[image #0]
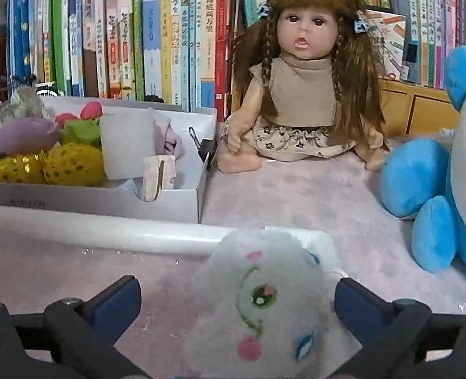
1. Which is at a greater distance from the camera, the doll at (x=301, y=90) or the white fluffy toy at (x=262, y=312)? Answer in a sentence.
That would be the doll.
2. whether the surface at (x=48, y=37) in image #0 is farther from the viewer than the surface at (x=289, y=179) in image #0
yes
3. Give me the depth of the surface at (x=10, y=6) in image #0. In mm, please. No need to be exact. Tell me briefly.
420 millimetres.
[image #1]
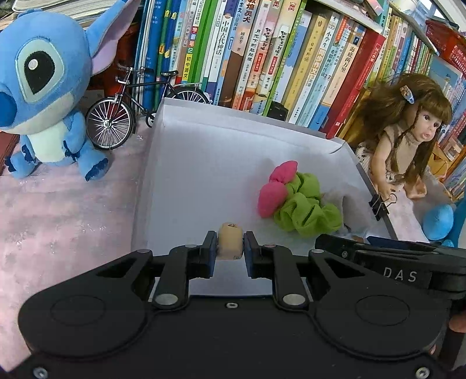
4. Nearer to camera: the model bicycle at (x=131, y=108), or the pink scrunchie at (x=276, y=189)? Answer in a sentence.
The pink scrunchie is the nearer one.
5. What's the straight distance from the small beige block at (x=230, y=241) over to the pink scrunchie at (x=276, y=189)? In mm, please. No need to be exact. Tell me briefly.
Around 86 millimetres, point to point.
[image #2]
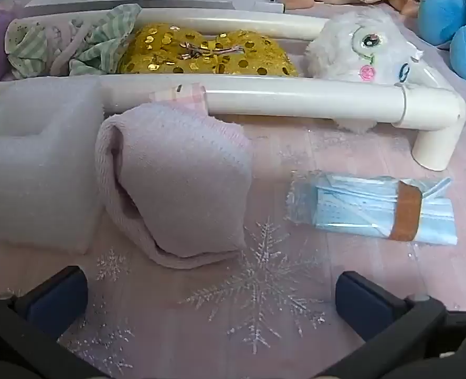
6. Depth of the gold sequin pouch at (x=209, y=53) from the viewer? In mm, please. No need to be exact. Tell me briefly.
Looks like 228 millimetres.
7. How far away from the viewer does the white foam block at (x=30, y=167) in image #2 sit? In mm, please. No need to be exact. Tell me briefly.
About 125 millimetres from the camera.
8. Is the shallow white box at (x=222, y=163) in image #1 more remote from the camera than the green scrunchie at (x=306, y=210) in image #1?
yes
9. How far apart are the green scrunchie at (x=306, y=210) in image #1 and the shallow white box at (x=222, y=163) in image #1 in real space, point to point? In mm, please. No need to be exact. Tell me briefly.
Roughly 110 millimetres in a straight line.
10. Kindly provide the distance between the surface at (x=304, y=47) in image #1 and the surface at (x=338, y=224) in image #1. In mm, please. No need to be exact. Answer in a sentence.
It comes to 277 millimetres.
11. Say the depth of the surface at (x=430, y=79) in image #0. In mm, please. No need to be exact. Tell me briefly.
458 millimetres from the camera.
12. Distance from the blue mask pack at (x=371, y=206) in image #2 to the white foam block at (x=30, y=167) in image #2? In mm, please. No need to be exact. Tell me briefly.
Around 147 millimetres, point to point.
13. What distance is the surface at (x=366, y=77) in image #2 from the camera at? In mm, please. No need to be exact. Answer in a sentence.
It's roughly 217 millimetres from the lens.
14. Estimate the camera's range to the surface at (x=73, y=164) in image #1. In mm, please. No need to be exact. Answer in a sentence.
Its depth is about 211 millimetres.
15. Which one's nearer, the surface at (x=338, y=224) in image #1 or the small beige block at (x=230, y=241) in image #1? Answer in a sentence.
The small beige block at (x=230, y=241) in image #1 is closest.
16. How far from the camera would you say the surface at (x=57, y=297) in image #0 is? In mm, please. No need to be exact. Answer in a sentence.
I'd estimate 202 millimetres.
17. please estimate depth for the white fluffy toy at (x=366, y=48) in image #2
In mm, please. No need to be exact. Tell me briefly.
Somewhere near 221 millimetres.
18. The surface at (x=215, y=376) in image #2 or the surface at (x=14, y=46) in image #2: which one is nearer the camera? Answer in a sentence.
It looks like the surface at (x=215, y=376) in image #2 is nearer.
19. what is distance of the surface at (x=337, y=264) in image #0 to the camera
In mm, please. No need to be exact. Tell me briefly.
186 millimetres.
